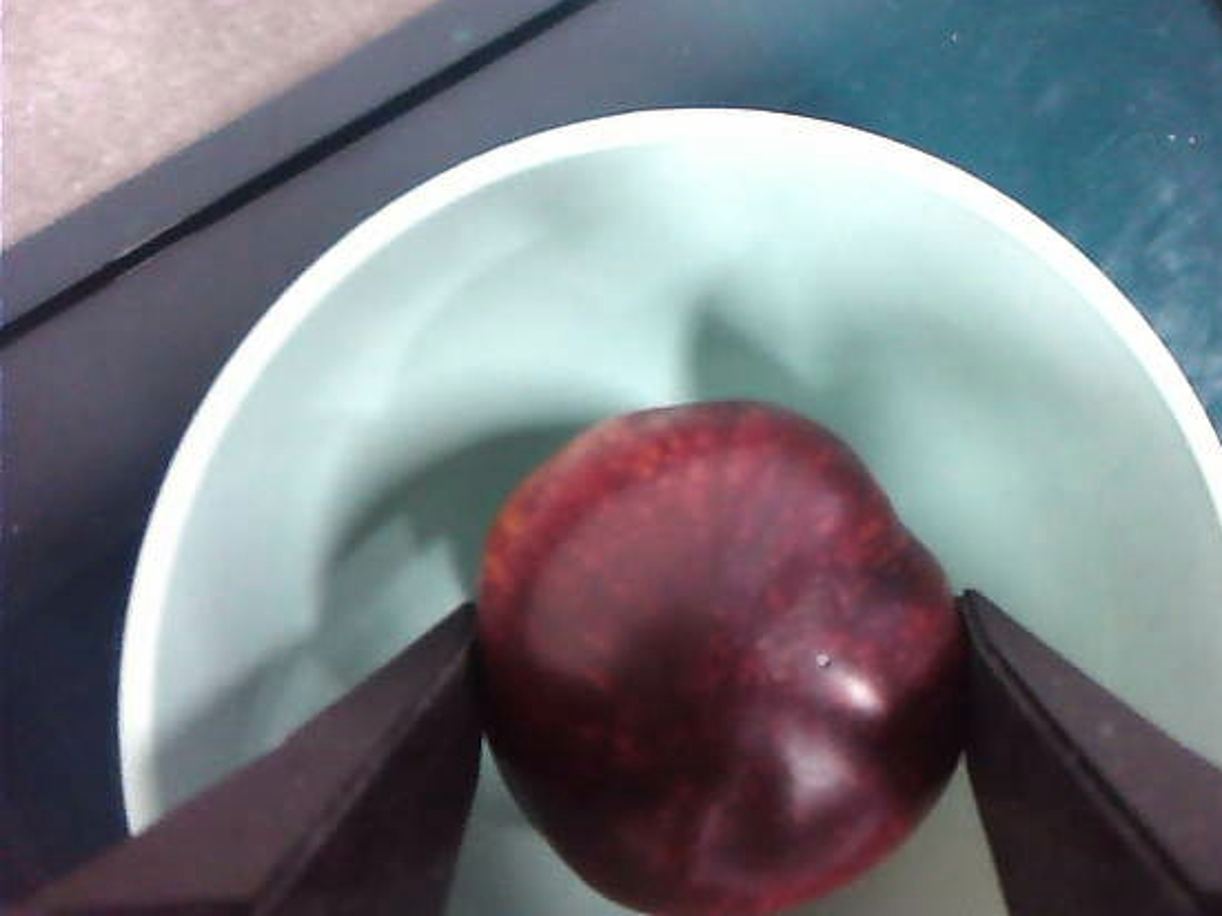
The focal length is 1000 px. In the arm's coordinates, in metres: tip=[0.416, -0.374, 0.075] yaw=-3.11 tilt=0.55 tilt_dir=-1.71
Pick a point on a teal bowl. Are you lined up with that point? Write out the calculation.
Teal bowl: pixel (888, 296)
Spot straight below the gripper: (734, 627)
Error right in the picture ≈ 0.020 m
Error up in the picture ≈ 0.043 m
Picture right, in the arm's axes = (cos(yaw), sin(yaw)) = (cos(-3.11), sin(-3.11)) = (-1.000, -0.032)
Picture up, in the arm's axes = (-sin(yaw), cos(yaw)) = (0.032, -1.000)
Move = error right × picture right + error up × picture up = 0.020 × (-1.000, -0.032) + 0.043 × (0.032, -1.000) = (-0.019, -0.044) m
Target = tip + move = (0.416, -0.374) + (-0.019, -0.044) = (0.397, -0.418) m
Distance to move = √((-0.019)² + (-0.044)²) = 0.048 m
Lined up (within 0.02 m)? 0.048 ≥ 0.02, so no
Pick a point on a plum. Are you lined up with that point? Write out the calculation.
Plum: pixel (721, 650)
Spot straight below the gripper: (734, 627)
Error right in the picture ≈ -0.005 m
Error up in the picture ≈ -0.001 m
Picture right, in the arm's axes = (cos(yaw), sin(yaw)) = (cos(-3.11), sin(-3.11)) = (-1.000, -0.032)
Picture up, in the arm's axes = (-sin(yaw), cos(yaw)) = (0.032, -1.000)
Move = error right × picture right + error up × picture up = -0.005 × (-1.000, -0.032) + (-0.001) × (0.032, -1.000) = (0.005, 0.001) m
Target = tip + move = (0.416, -0.374) + (0.005, 0.001) = (0.421, -0.373) m
Distance to move = √(0.005² + 0.001²) = 0.005 m
Lined up (within 0.02 m)? 0.005 < 0.02, so yes
